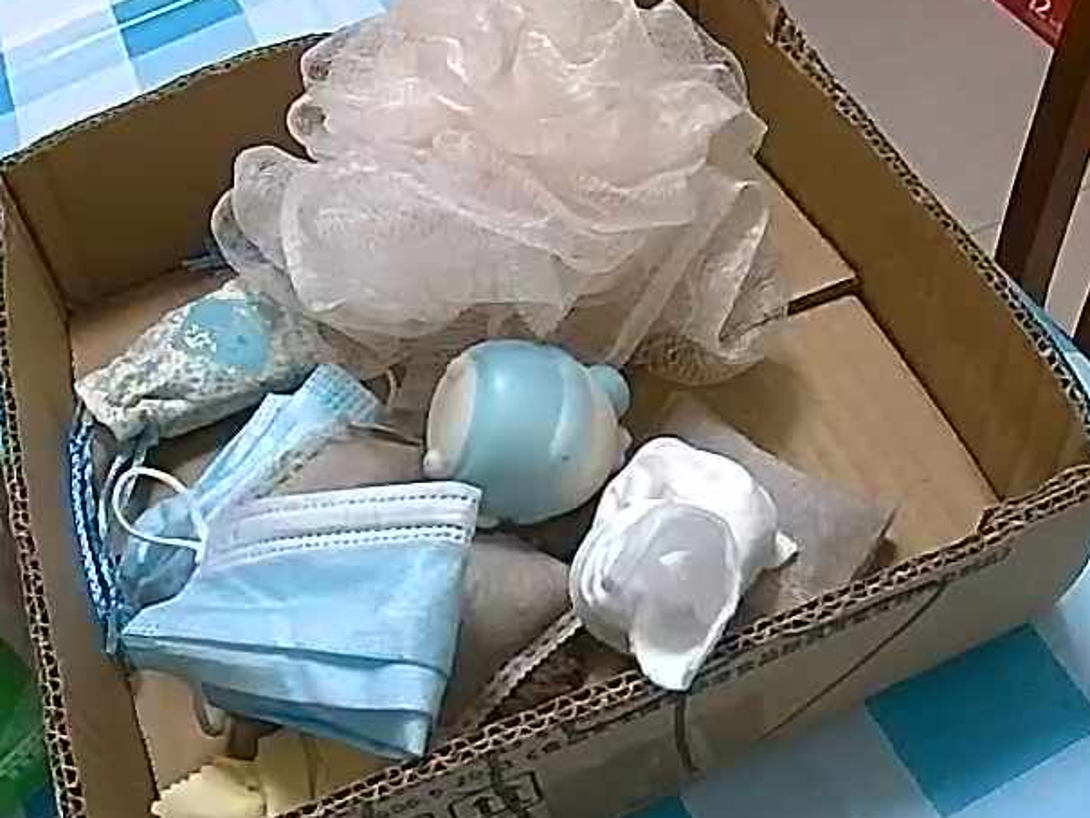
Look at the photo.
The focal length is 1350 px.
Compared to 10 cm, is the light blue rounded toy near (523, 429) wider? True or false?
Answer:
False.
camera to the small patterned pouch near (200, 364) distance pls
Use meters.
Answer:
Around 0.363 m.
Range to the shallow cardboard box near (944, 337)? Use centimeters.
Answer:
Around 36.8 cm.
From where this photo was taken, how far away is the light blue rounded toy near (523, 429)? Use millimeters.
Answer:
Around 317 mm.
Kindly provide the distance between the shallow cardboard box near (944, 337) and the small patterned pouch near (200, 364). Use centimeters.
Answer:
Around 21.1 cm.
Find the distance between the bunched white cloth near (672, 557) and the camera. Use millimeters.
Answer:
Around 277 mm.
